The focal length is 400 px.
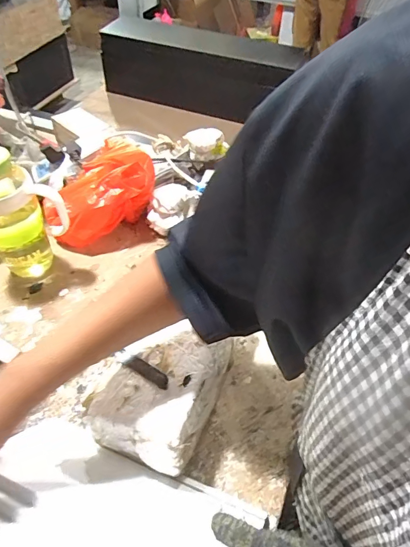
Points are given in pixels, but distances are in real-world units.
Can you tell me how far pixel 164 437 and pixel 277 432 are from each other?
0.160m

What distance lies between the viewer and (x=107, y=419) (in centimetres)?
43.4

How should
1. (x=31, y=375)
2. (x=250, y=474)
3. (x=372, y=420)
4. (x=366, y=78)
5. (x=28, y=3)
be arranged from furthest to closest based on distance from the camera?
(x=28, y=3) → (x=250, y=474) → (x=31, y=375) → (x=372, y=420) → (x=366, y=78)

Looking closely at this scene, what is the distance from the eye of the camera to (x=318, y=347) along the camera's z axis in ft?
0.982

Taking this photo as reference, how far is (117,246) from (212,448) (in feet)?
1.320

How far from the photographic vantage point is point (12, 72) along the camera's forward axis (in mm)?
1910

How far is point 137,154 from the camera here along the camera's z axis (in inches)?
27.82

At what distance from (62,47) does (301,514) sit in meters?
2.343

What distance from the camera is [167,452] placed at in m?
0.420

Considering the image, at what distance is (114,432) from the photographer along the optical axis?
0.436 m

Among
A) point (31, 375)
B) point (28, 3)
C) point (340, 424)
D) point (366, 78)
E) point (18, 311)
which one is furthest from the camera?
point (28, 3)

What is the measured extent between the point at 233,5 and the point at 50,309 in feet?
7.931

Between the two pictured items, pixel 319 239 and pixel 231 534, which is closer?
pixel 319 239

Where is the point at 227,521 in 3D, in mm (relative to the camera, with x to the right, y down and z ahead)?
(22, 236, 381)

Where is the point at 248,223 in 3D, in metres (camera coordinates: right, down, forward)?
(0.033, -0.038, 0.298)

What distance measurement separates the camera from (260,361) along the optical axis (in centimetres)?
56.7

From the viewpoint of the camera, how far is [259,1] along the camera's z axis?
2.111 m

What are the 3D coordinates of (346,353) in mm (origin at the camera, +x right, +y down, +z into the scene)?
(90, 51, 251)

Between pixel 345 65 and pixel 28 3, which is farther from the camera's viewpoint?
pixel 28 3

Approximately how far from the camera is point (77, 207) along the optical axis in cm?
68.9

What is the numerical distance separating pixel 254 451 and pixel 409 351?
33.5 centimetres

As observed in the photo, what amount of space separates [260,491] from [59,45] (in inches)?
90.44

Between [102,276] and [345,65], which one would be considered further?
[102,276]
